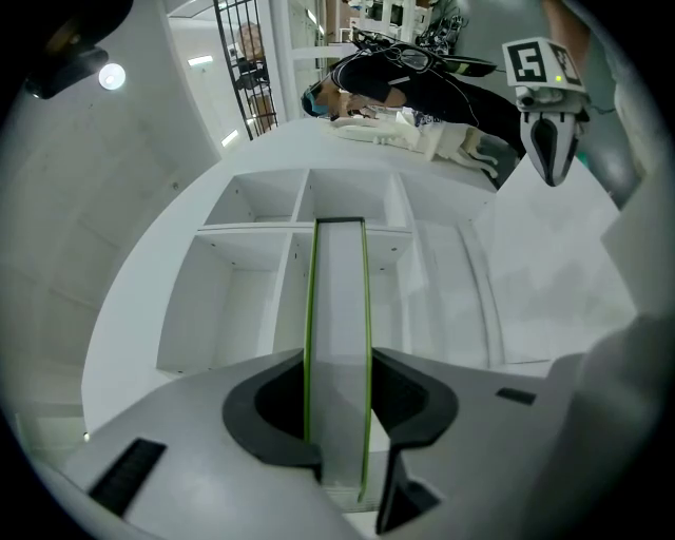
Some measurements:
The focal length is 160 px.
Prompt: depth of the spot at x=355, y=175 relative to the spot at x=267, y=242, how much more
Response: 10.3 cm

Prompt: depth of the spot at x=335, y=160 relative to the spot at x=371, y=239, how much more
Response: 57.5 cm

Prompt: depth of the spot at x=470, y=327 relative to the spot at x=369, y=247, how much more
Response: 8.3 cm

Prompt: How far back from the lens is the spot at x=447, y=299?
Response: 56.4 cm

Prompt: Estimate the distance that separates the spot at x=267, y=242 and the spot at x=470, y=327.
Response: 79.8 cm

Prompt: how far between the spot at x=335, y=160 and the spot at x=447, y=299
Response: 105.8 cm

